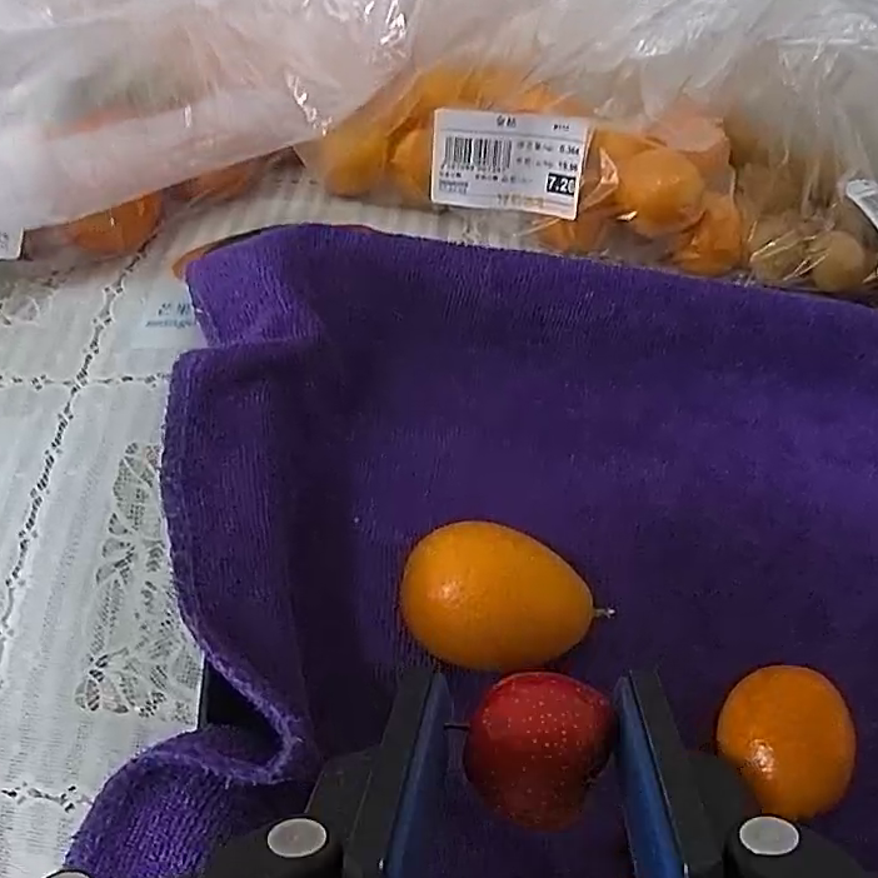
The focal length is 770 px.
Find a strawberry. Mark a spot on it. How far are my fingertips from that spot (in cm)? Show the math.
Where the fingertips would meet: pixel (527, 696), depth ≈ 13.1 cm
Strawberry: pixel (538, 746), depth ≈ 10.6 cm
Forward = object depth - fingertip depth = 10.6 - 13.1 = -2.5 cm
Right of the fingertips ≈ 0.2 cm
Down from the fingertips ≈ 0.1 cm
Total distance = sqrt(forward^2 + right^2 + down^2) = sqrt((-2.5)^2 + 0.2^2 + 0.1^2) = 2.5 cm
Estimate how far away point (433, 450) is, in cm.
20.6
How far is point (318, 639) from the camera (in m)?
0.159
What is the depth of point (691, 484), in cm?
22.0
